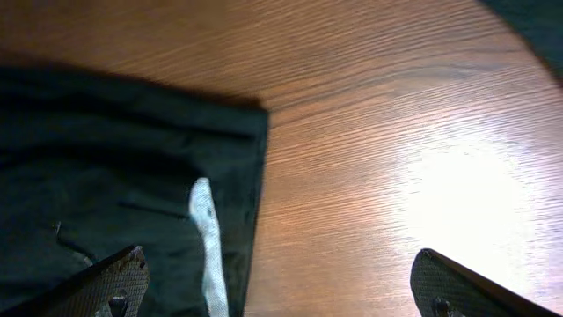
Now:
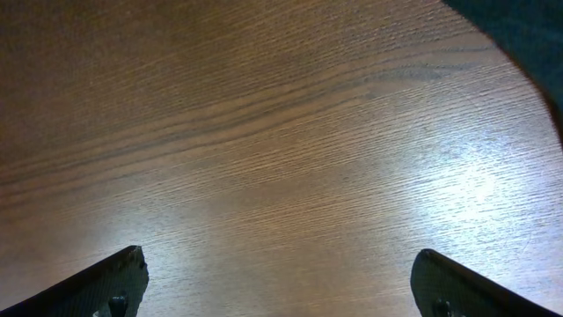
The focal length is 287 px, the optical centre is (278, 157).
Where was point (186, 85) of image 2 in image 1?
[207, 75]
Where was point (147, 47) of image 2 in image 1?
[170, 33]
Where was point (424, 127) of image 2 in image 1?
[447, 127]
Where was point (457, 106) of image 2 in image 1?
[481, 108]
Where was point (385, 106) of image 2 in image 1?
[410, 104]
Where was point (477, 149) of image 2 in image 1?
[498, 152]
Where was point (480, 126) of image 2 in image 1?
[502, 129]
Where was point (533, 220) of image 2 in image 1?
[550, 226]
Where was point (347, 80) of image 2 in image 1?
[372, 76]
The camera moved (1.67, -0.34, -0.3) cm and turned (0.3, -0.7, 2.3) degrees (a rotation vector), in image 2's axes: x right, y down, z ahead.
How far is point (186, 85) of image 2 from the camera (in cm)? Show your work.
Match in image 1: (207, 75)
Lens distortion: small
Corrected for the turn = (207, 75) rotated by (-0.3, 0.7, -2.3) degrees = (208, 80)
Shift in x = 208 - 186 = 22 px
Pixels from centre = 208 - 278 = -70 px
Depth = (focal length * move right - pixels from centre * move ahead) / shift = (287 * 1.67 - (-70) * (-0.3)) / 22 = (479.29 - 21) / 22 = 458.29 / 22 = 20.8 cm
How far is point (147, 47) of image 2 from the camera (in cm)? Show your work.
Match in image 1: (170, 33)
Lens distortion: small
Corrected for the turn = (170, 33) rotated by (-0.3, 0.7, -2.3) degrees = (169, 40)
Shift in x = 169 - 147 = 22 px
Pixels from centre = 169 - 278 = -109 px
Depth = (focal length * move right - pixels from centre * move ahead) / shift = (287 * 1.67 - (-109) * (-0.3)) / 22 = (479.29 - 32.7) / 22 = 446.59 / 22 = 20.3 cm
